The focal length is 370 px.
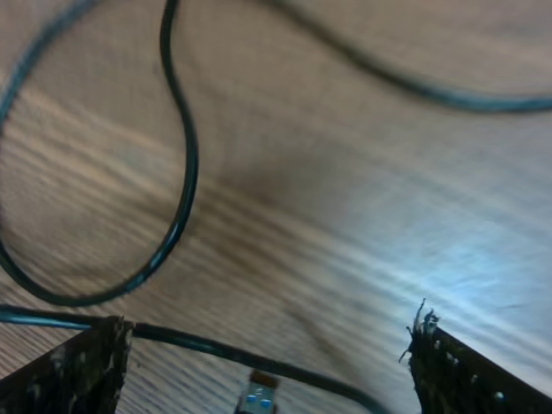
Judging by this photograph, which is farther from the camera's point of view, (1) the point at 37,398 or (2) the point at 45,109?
(2) the point at 45,109

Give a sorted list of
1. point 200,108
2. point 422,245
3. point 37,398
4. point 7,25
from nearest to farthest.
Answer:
point 37,398 < point 422,245 < point 200,108 < point 7,25

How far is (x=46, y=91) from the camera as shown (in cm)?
19.1

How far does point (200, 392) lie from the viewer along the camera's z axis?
6.21 inches

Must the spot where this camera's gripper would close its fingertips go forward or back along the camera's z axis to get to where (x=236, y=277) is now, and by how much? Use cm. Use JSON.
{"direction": "forward", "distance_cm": 6.9}

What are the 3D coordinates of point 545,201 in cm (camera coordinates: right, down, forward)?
(11.3, -0.2, 15.5)

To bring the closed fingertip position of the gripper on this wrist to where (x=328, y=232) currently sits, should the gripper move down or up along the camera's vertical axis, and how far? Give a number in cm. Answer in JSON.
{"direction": "up", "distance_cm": 2.3}

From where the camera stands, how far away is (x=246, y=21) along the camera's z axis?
7.28 inches

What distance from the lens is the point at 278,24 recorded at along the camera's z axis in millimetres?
182

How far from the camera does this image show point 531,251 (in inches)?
5.98

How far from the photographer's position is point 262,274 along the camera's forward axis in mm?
163

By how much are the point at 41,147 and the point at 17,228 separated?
1.62 inches

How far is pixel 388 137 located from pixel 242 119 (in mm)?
68

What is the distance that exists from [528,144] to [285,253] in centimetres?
11.5

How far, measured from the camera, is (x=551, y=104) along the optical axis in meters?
0.16

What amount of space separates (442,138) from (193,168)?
0.370 feet

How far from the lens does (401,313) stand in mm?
153

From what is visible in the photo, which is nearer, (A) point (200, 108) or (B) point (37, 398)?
(B) point (37, 398)

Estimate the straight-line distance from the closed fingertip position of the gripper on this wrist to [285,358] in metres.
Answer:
0.07

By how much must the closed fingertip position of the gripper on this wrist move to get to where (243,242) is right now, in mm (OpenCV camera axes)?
(-13, -18, 71)

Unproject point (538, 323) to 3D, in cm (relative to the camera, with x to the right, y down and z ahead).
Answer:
(10.5, 4.7, 14.7)

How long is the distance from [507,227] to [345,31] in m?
0.11

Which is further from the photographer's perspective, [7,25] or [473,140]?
[7,25]

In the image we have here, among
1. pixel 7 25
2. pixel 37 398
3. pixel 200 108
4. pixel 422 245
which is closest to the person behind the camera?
pixel 37 398

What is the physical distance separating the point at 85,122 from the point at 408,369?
187 millimetres

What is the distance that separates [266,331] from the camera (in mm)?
159

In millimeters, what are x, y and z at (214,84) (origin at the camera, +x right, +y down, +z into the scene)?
(-30, -59, 181)
